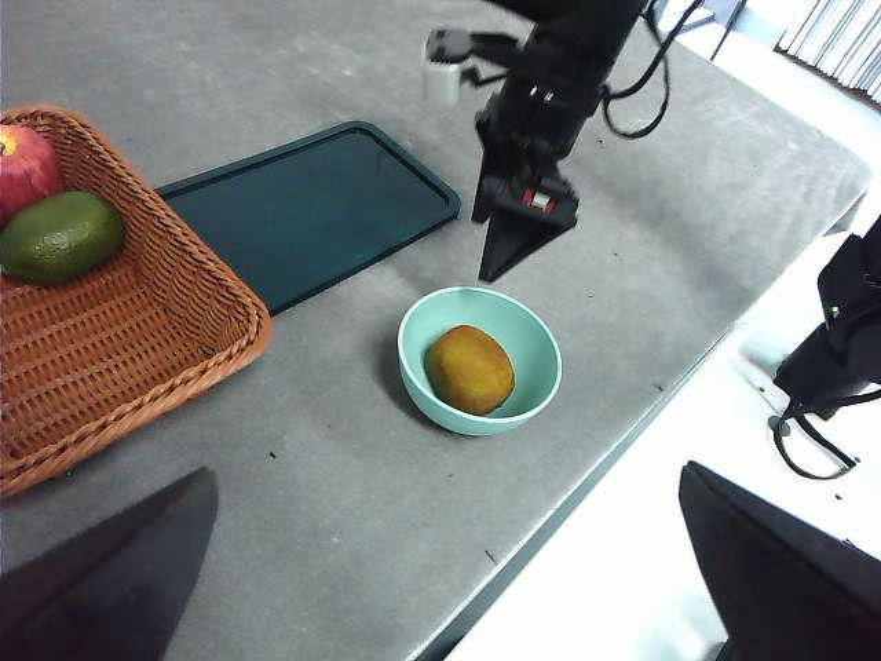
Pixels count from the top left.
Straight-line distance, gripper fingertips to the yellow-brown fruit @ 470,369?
32.7 cm
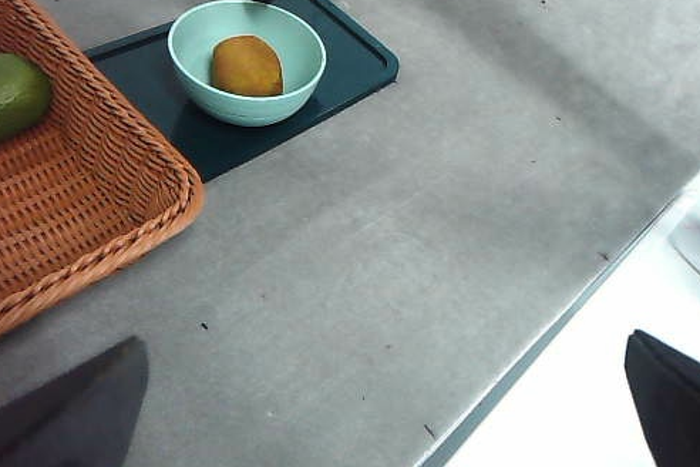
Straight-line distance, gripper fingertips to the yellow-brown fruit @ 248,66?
42.6 cm
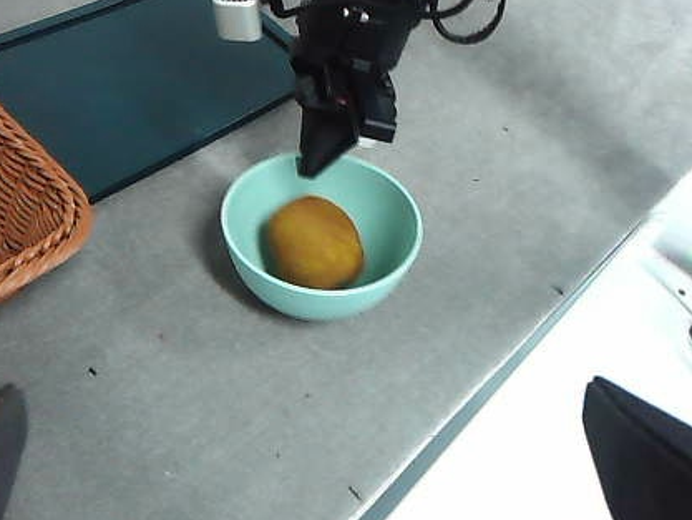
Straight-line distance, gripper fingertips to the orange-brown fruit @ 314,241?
33.4 cm
